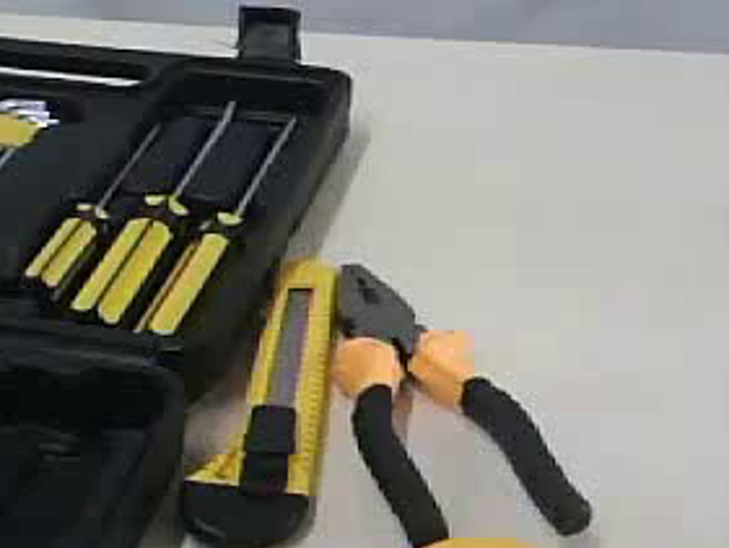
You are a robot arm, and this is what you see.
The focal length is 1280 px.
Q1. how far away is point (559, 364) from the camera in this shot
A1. 43.1 centimeters

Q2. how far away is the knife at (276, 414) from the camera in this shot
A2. 38.7 centimeters

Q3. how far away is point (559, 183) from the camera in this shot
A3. 53.5 centimeters

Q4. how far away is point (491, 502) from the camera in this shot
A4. 37.4 centimeters

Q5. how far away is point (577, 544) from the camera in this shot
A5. 36.0 centimeters

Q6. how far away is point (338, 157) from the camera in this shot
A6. 55.0 centimeters

